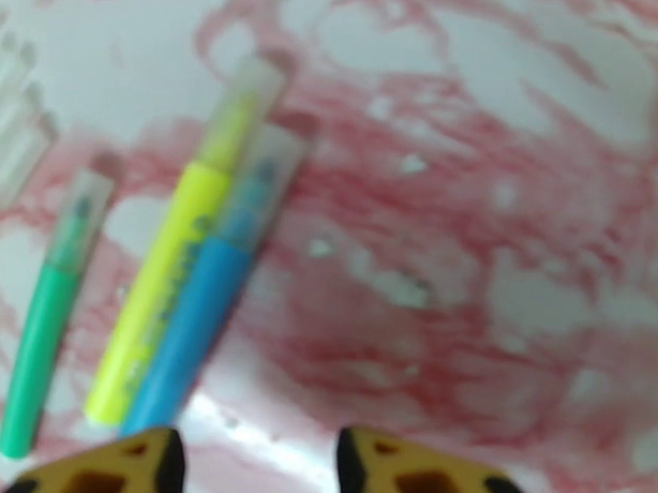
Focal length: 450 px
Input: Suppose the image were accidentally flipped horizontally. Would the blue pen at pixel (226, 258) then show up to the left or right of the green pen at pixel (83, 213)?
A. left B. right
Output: A
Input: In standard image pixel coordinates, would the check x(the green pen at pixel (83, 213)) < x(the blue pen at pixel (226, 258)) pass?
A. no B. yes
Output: B
